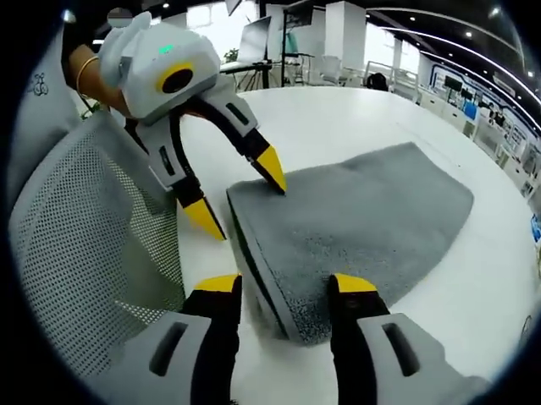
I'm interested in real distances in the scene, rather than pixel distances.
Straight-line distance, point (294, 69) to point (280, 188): 2.34 m.
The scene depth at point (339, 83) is 2.70 m.
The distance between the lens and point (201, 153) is 0.29 m.
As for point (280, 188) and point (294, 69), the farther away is point (294, 69).
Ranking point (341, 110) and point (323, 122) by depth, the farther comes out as point (341, 110).
